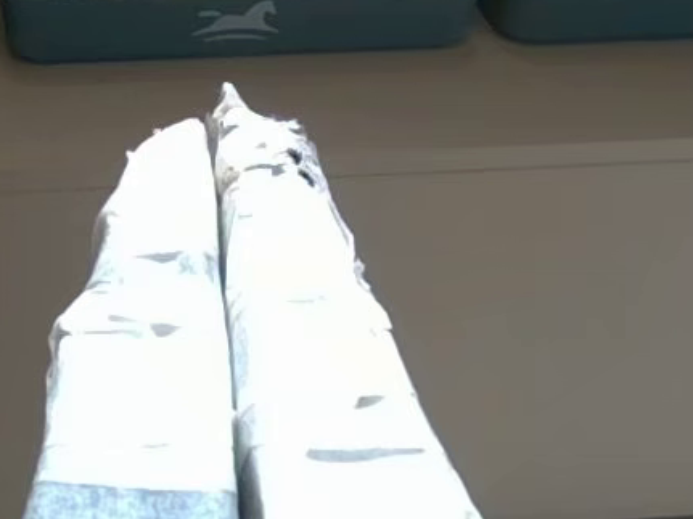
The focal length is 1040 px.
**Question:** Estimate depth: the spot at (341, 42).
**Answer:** 54.7 centimetres

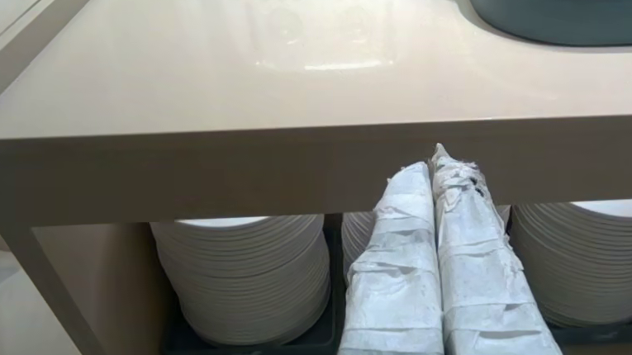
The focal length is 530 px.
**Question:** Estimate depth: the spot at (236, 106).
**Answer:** 44.9 centimetres

